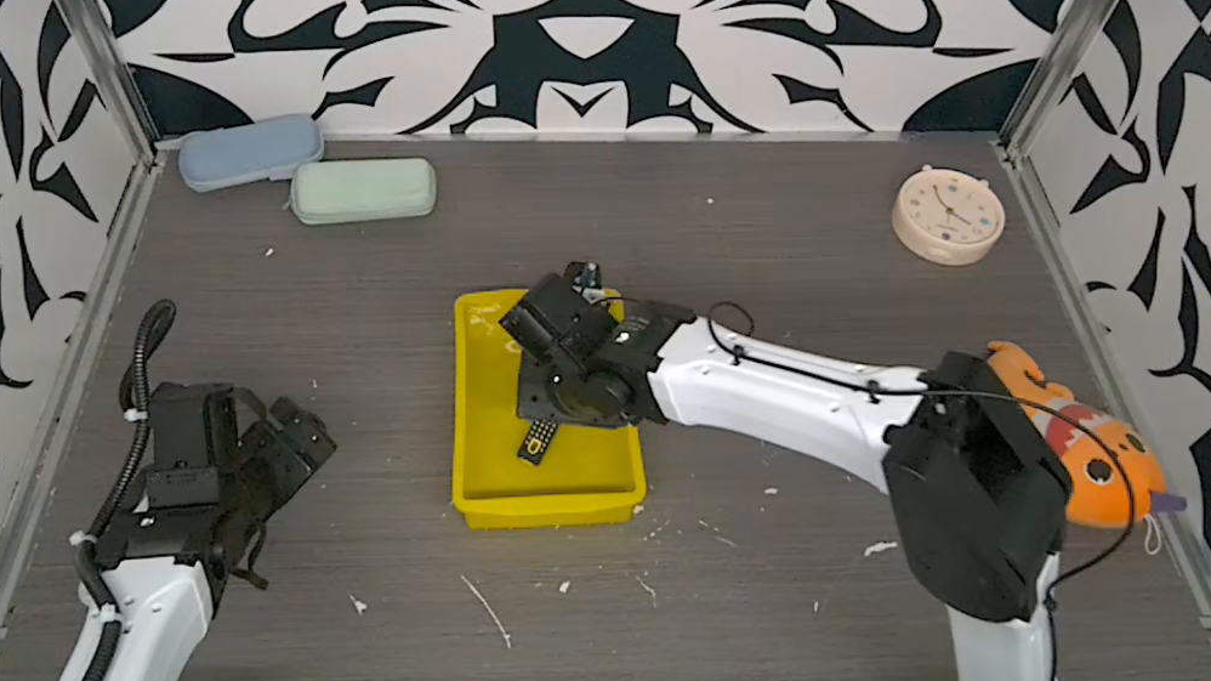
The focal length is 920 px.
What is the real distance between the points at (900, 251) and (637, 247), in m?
0.32
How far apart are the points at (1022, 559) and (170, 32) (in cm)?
106.7
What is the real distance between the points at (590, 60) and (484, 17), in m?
0.14
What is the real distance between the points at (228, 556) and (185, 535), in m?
0.04
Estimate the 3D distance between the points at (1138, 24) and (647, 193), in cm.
58.9
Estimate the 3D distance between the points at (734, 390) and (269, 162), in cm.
77.3
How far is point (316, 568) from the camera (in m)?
0.89
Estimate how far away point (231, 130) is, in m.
1.20
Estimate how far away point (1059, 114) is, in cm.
119.7
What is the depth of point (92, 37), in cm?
111.2
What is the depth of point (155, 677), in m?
0.52
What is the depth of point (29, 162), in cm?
101.7
